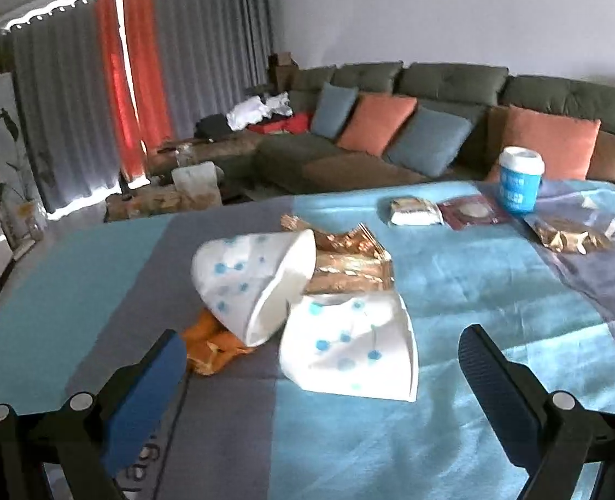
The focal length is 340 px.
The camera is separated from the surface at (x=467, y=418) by 15.9 cm.
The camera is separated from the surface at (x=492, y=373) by 7.9 cm.
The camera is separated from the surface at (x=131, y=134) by 319.6 cm.
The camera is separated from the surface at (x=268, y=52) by 348.7 cm.
